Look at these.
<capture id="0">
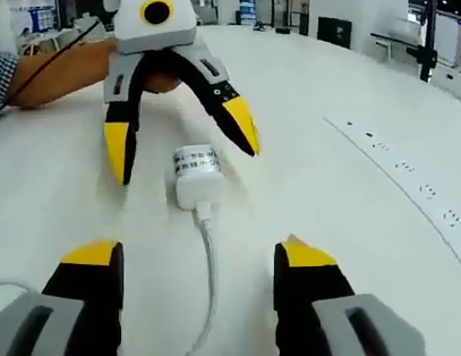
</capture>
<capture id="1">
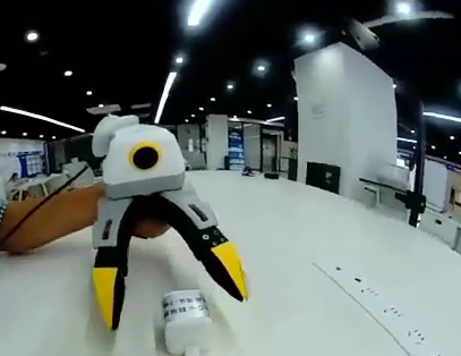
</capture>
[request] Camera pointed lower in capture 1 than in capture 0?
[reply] No
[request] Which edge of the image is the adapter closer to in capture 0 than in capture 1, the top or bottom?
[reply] Top
